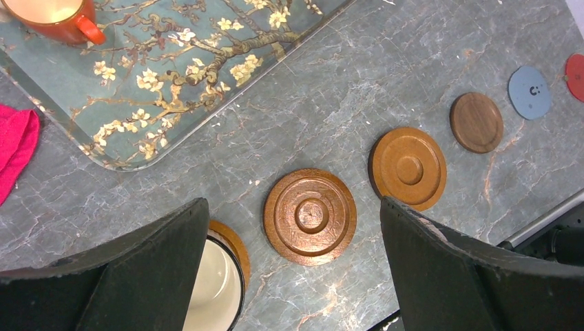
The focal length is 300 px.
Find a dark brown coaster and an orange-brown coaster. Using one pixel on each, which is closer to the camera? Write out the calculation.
Dark brown coaster: at (475, 115), depth ≈ 42.3 cm
Orange-brown coaster: at (310, 209), depth ≈ 34.1 cm
Comparison: 34.1 < 42.3
Closer: orange-brown coaster
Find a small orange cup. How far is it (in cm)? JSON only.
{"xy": [61, 18], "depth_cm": 25.3}
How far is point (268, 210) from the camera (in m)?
0.324
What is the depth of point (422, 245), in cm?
9.8
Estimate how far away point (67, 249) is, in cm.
28.2
